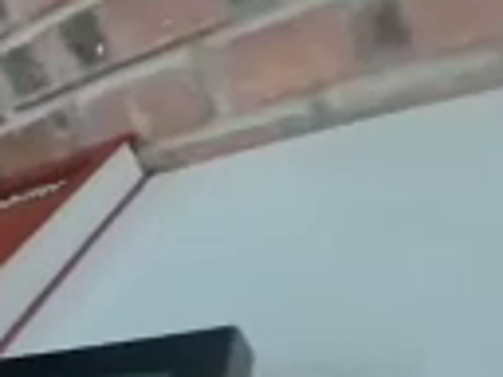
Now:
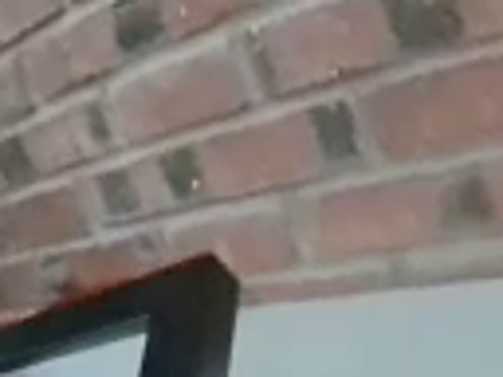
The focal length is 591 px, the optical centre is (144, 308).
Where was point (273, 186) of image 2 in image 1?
[179, 38]
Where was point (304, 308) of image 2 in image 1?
[223, 165]
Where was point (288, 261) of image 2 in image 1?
[205, 116]
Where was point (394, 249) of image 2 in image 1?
[312, 89]
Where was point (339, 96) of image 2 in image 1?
out of view
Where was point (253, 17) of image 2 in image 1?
out of view
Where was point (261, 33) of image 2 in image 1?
out of view
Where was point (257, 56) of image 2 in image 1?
out of view
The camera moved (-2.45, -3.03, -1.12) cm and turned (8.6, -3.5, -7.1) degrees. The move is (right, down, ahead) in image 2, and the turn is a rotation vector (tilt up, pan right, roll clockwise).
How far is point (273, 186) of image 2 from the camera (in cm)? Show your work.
Same point in image 1: (179, 38)
Lens distortion: too large to triangulate
Estimated depth ≈ 40.2 cm
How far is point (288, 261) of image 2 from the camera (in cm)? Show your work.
Same point in image 1: (205, 116)
Lens distortion: too large to triangulate
Estimated depth ≈ 42.1 cm
